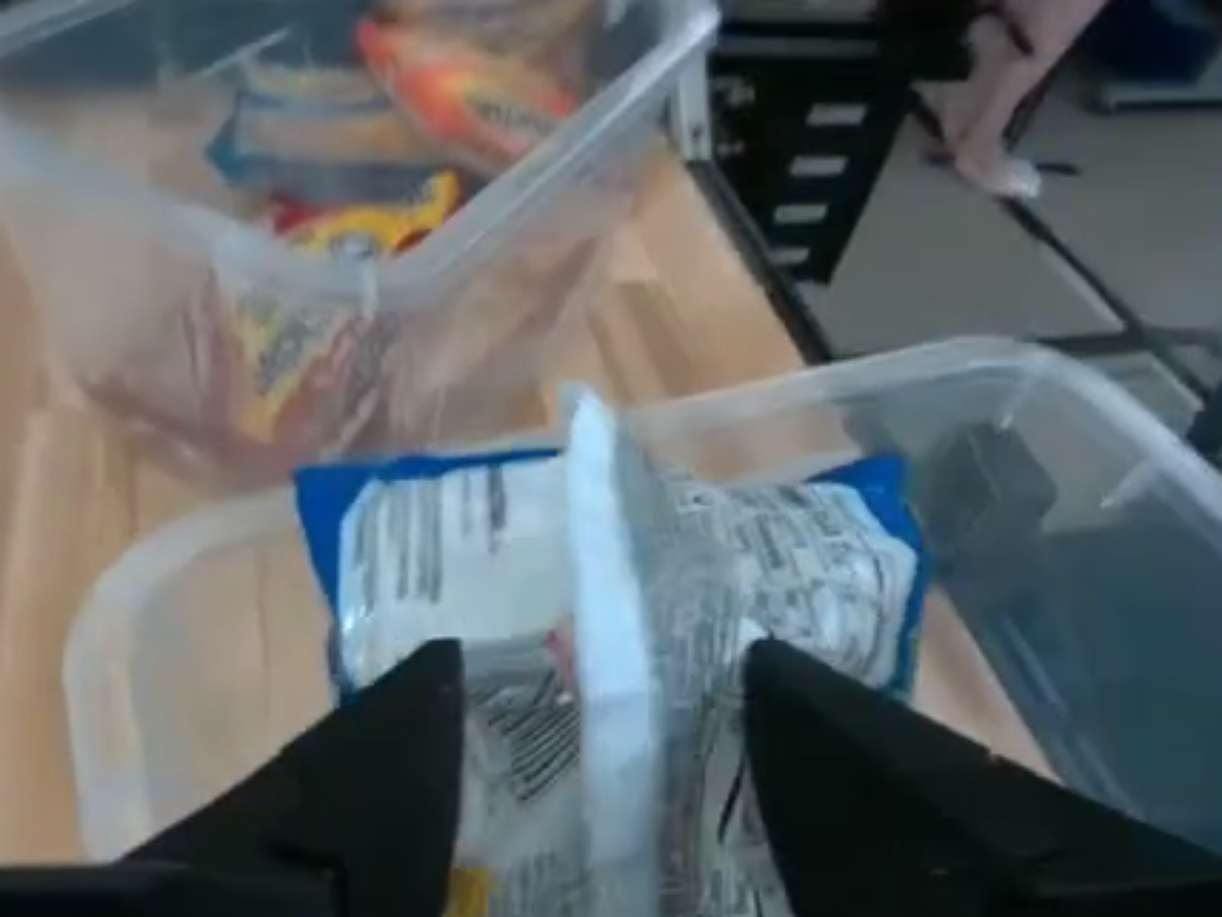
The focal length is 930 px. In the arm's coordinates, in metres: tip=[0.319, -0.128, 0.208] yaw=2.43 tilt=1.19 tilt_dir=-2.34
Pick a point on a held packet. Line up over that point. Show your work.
Held packet: pixel (458, 575)
Going straight down, the gripper lands at: (605, 683)
Offset right in the image ≈ -0.019 m
Offset up in the image ≈ 0.013 m
Image right, in the arm's axes = (cos(yaw), sin(yaw)) = (cos(2.43), sin(2.43)) = (-0.757, 0.653)
Image up, in the arm's axes = (-sin(yaw), cos(yaw)) = (-0.653, -0.757)
Move = offset right * image right + offset up * image up = -0.019 * (-0.757, 0.653) + 0.013 * (-0.653, -0.757) = (0.006, -0.022) m
New position = tip + move = (0.319, -0.128) + (0.006, -0.022) = (0.325, -0.150) m
Length of the move = sqrt(0.006^2 + (-0.022)^2) = 0.023 m
Already lined up (within 0.02 m)? 0.023 >= 0.02, so no
